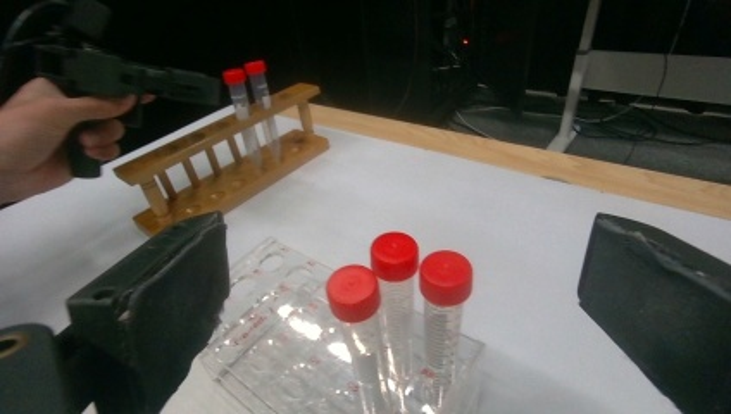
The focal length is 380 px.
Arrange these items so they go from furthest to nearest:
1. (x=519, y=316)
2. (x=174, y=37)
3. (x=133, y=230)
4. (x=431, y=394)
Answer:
(x=174, y=37) > (x=133, y=230) > (x=519, y=316) > (x=431, y=394)

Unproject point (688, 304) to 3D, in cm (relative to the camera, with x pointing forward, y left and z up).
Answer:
(6.0, -5.2, -1.6)

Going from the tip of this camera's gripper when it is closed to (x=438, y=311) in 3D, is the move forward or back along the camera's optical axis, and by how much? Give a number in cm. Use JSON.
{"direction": "forward", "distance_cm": 3.6}

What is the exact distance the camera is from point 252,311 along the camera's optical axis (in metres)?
0.211

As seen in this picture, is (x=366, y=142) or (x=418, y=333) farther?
(x=366, y=142)

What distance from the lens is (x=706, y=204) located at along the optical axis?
0.373 meters

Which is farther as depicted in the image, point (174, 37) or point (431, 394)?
point (174, 37)

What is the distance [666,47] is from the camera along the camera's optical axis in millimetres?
1500

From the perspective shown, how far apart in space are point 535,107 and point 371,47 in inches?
38.22

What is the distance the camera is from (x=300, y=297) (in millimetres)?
216

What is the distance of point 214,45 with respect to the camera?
4.620ft

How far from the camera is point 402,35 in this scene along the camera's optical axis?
1.498 metres

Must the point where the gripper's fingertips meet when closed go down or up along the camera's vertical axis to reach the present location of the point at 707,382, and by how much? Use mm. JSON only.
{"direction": "down", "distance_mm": 21}

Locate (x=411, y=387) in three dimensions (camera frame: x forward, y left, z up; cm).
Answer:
(16.7, -2.1, -8.1)

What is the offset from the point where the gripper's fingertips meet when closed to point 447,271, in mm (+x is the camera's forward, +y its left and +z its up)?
(33, -23, -19)

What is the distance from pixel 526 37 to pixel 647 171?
125.9cm

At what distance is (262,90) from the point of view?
41.7 cm

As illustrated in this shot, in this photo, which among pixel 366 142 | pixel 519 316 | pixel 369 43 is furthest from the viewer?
pixel 369 43

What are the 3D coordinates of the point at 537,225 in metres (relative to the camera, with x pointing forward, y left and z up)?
(0.345, -0.159, -0.017)

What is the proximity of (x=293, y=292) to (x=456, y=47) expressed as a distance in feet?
6.695

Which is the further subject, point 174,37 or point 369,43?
point 369,43

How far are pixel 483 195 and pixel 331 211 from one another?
15.9cm

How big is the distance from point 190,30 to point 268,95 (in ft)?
3.728

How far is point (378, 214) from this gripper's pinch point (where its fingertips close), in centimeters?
27.0

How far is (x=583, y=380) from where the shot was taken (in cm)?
22.9

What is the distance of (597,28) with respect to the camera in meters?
1.617

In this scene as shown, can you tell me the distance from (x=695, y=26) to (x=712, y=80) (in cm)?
30.4
